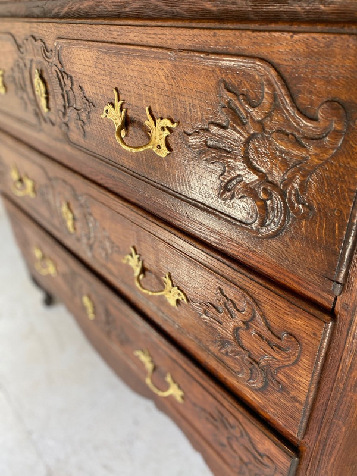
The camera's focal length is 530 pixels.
distance camera to the gilt brass drawer handle at [151, 123] (metres)	0.59
